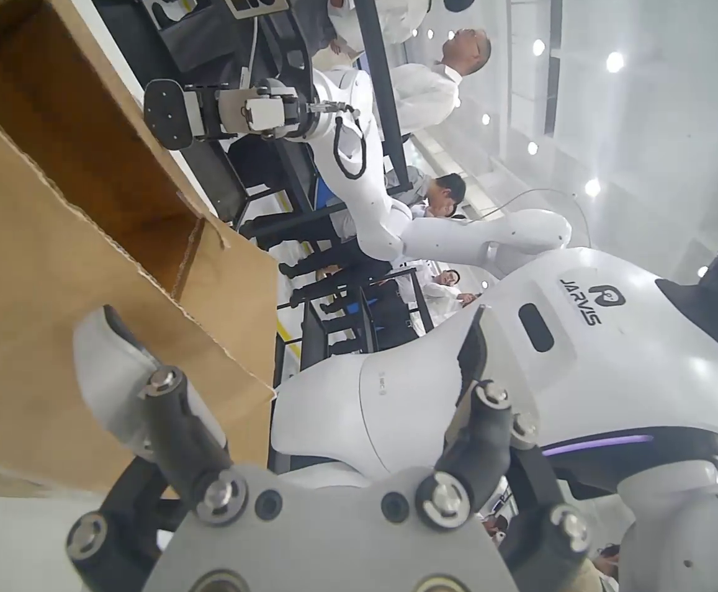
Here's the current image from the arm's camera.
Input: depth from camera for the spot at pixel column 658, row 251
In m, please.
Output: About 4.016 metres.
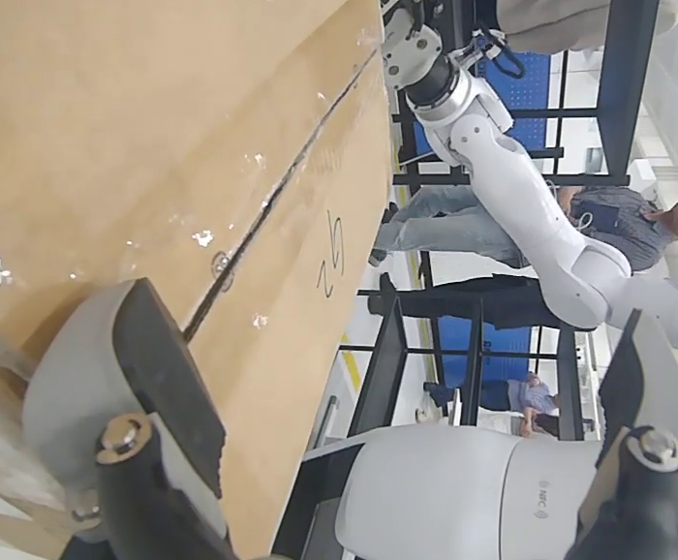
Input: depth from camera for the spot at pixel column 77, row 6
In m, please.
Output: About 0.098 metres.
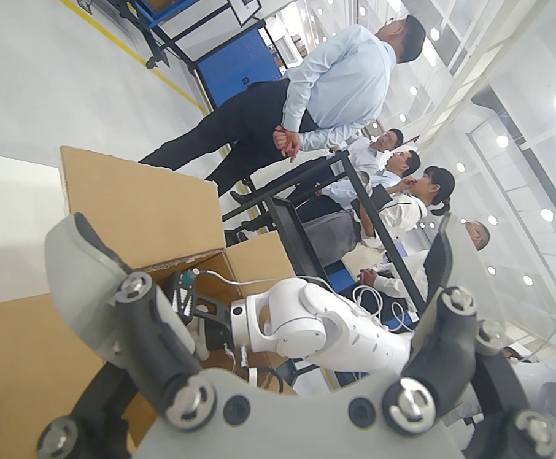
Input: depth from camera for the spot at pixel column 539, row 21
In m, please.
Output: About 3.692 metres.
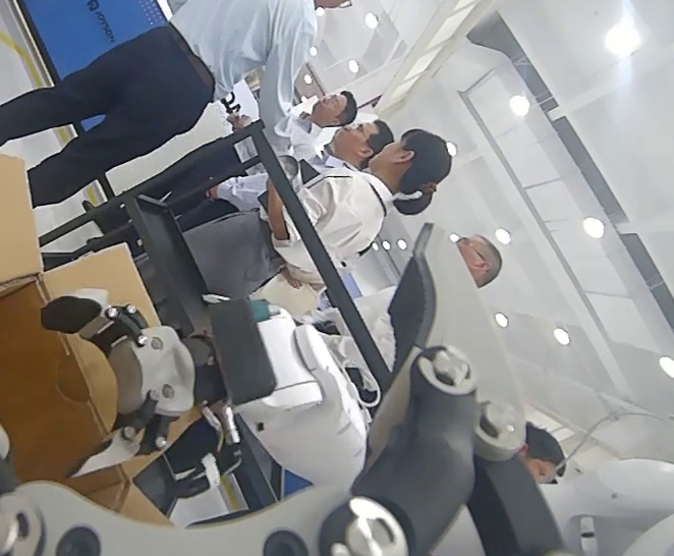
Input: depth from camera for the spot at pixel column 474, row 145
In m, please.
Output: About 6.929 metres.
